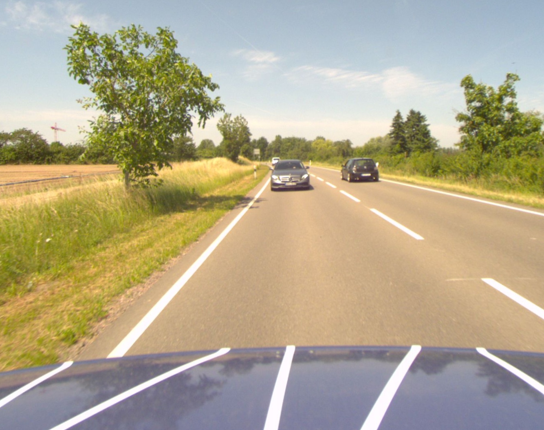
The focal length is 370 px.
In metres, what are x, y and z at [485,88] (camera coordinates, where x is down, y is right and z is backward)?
(-6.77, 11.56, -18.74)

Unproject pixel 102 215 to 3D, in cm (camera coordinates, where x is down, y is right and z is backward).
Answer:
(-3, -415, -949)

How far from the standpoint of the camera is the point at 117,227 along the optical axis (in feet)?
29.3

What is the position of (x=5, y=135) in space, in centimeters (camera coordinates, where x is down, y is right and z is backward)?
(-1261, -4172, -5931)

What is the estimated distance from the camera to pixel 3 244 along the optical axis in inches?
270

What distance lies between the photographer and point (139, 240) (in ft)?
28.6

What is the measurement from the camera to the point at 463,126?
19784 millimetres

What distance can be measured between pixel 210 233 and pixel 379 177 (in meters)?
12.2

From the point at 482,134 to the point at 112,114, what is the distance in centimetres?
1750

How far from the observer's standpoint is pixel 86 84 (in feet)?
32.6

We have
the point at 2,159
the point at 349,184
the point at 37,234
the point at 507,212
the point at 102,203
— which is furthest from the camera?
the point at 2,159

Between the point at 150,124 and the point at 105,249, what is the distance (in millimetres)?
5137

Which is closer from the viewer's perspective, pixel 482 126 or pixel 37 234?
pixel 37 234

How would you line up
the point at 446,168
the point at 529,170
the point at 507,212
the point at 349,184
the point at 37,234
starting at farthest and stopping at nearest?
1. the point at 446,168
2. the point at 349,184
3. the point at 529,170
4. the point at 507,212
5. the point at 37,234

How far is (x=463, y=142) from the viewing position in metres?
20.1

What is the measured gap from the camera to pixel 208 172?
23878mm

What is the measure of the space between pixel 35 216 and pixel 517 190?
596 inches

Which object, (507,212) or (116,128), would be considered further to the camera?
(116,128)

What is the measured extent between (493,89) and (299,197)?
13153mm

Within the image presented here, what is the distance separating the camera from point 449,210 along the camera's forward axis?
34.1 ft

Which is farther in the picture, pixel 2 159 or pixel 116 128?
pixel 2 159

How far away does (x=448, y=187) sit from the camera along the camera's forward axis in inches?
650

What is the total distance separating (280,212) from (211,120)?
4163mm
